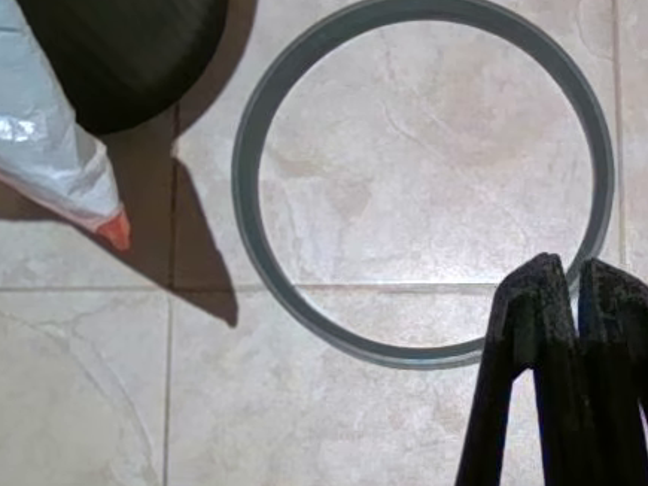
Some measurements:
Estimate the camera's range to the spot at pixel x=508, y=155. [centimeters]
around 65.2 centimeters
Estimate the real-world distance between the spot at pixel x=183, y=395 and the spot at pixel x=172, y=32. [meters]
around 0.233 meters
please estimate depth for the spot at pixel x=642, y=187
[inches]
around 24.8 inches
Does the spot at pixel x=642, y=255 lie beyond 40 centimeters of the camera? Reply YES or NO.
YES
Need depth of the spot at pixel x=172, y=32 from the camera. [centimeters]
around 63.4 centimeters
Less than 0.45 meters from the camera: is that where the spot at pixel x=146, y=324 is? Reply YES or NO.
NO
